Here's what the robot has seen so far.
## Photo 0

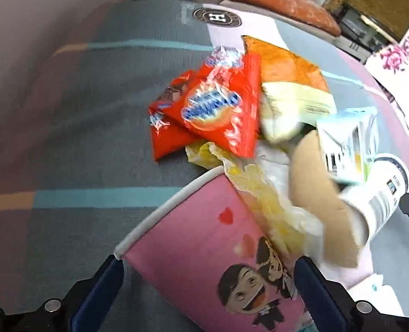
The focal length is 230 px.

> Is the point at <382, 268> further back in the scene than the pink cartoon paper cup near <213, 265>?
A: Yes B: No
A
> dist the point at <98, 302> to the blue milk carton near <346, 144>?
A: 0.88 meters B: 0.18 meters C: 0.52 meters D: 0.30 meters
B
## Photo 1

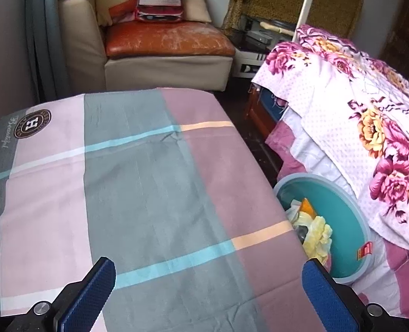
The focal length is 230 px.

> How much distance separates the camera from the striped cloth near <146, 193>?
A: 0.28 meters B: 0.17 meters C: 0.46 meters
A
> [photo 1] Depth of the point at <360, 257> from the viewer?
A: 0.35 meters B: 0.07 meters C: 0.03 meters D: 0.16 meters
A
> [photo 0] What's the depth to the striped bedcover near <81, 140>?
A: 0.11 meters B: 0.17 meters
B
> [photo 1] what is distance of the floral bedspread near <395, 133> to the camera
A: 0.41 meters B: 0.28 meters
A
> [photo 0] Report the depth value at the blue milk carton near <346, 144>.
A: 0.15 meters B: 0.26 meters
A
